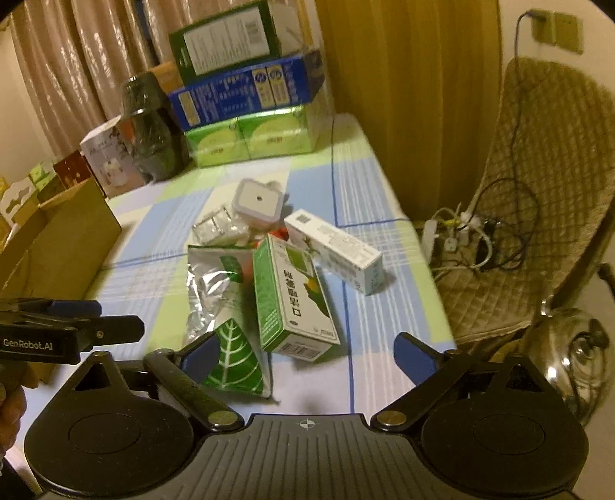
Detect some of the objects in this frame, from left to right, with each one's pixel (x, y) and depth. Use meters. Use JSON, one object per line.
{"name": "green silver foil packet", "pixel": [220, 283], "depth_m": 0.268}
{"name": "light green tissue pack", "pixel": [220, 143], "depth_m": 0.529}
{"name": "clear plastic wrapped packet", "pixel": [220, 227], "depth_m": 0.332}
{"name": "dark green box", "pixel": [260, 31], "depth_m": 0.362}
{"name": "white square plastic case", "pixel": [260, 205], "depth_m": 0.361}
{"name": "blue box", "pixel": [295, 80], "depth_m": 0.422}
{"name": "green and white box", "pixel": [295, 320], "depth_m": 0.208}
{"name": "light green tissue pack", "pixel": [297, 129], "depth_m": 0.484}
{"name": "white rectangular box", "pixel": [358, 263], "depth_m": 0.257}

